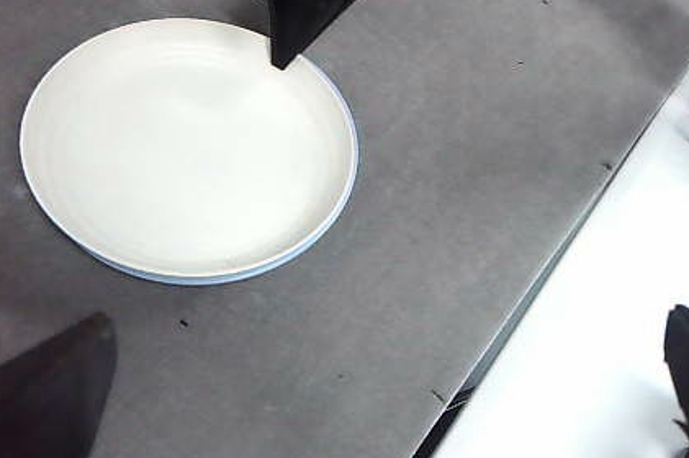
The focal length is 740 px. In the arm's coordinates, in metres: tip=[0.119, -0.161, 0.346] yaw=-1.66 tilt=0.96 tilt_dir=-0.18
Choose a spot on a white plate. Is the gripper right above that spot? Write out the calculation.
White plate: pixel (193, 162)
Going straight down, the gripper lands: below the picture
Error right in the picture ≈ -0.097 m
Error up in the picture ≈ 0.230 m
Picture right, in the arm's axes = (cos(yaw), sin(yaw)) = (cos(-1.66), sin(-1.66)) = (-0.089, -0.996)
Picture up, in the arm's axes = (-sin(yaw), cos(yaw)) = (0.996, -0.089)
Move = error right × picture right + error up × picture up = -0.097 × (-0.089, -0.996) + 0.230 × (0.996, -0.089) = (0.238, 0.076) m
Goal = tip + move = (0.119, -0.161) + (0.238, 0.076) = (0.357, -0.085) m
Distance to move = √(0.238² + 0.076²) = 0.250 m
Lined up (within 0.02 m)? 0.250 ≥ 0.02, so no
